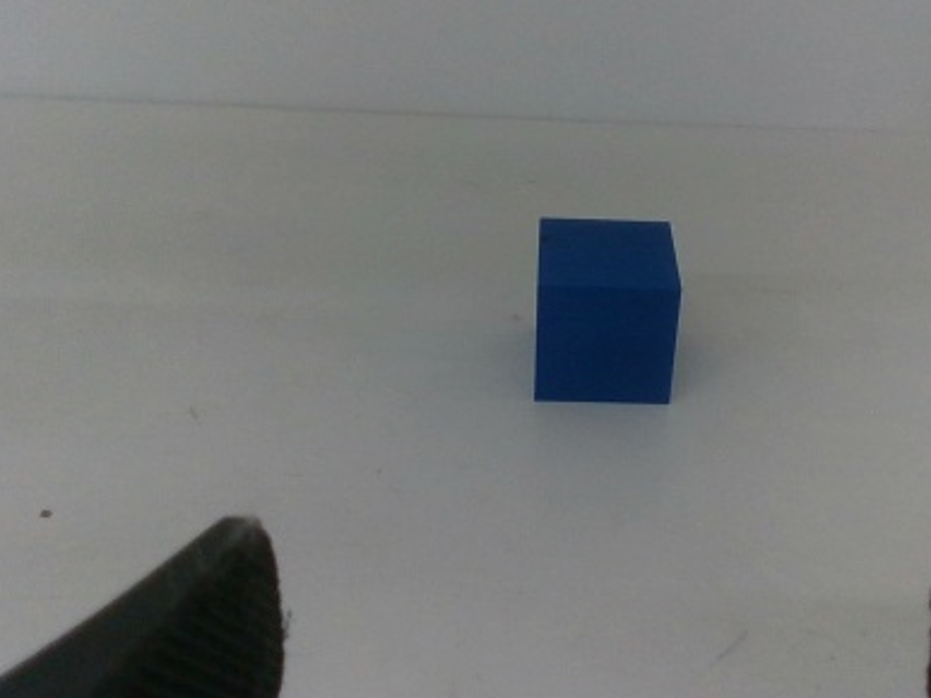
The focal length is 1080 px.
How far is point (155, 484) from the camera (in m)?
0.357
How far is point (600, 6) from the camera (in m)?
0.611
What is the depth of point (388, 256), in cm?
49.4
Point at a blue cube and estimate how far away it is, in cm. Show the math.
Position in the image: (607, 304)
Opposite edges: (605, 400), (610, 219)
Span in the image = sqrt((610 - 605)^2 + (400 - 219)^2) = 181 px
True span ≈ 6.8 cm
Distance from the camera = focal length * true span / span in the image = 1080 * 6.8 / 181 = 40.6 cm
